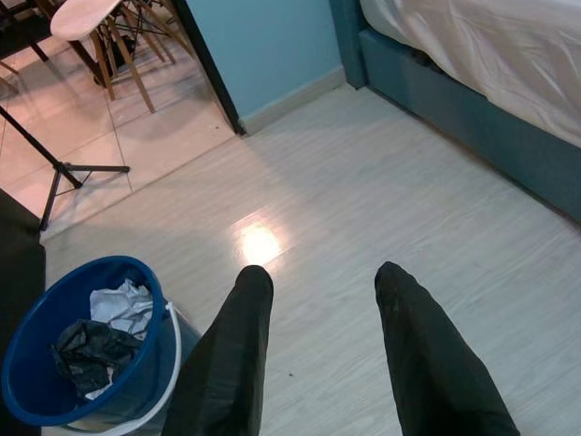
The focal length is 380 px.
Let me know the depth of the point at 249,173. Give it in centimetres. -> 116.6
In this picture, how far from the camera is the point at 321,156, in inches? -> 44.3
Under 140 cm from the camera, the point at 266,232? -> Yes
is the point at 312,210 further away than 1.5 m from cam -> No
